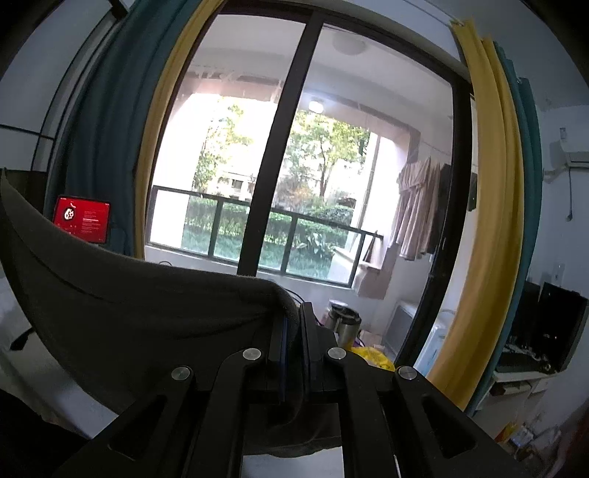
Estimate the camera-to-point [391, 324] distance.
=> Approximately 2.27 m
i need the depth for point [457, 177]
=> Approximately 0.82 m
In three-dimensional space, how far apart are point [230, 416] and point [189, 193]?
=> Approximately 2.35 m
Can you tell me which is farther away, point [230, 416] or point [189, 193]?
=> Point [189, 193]
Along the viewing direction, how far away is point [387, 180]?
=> Approximately 2.18 m
